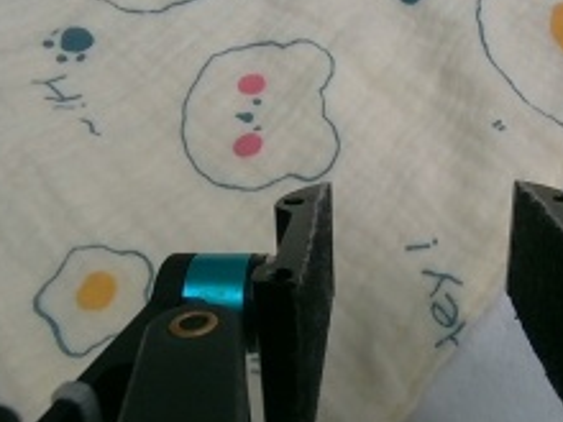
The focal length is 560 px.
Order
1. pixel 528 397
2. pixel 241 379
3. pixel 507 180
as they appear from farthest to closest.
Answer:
pixel 507 180
pixel 528 397
pixel 241 379

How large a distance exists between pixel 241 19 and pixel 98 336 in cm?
11.6

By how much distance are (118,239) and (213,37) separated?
79 millimetres

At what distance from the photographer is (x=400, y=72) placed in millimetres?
177

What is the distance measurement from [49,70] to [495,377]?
0.169m

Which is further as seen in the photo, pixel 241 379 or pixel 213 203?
pixel 213 203

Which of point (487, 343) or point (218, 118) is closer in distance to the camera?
point (487, 343)

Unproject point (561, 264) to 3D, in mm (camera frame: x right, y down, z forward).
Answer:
(44, 8, 81)

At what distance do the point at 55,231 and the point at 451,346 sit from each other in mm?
112

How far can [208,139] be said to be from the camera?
0.571 ft

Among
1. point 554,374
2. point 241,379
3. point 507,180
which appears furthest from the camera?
point 507,180

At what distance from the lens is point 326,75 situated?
18.1 cm

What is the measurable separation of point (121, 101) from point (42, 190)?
0.037 m

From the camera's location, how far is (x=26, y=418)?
13.7 centimetres

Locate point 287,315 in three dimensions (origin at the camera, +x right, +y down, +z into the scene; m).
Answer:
(0.001, 0.014, 0.075)

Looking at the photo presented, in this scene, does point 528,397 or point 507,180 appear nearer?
point 528,397

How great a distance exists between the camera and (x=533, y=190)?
0.327 feet

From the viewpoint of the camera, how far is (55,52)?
0.202 metres

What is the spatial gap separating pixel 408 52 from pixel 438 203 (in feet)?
0.194

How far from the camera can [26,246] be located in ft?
0.536

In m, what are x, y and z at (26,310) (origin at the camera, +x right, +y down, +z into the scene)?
(-0.064, 0.026, 0.154)

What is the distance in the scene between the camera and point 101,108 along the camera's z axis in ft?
0.610

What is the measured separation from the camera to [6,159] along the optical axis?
180mm
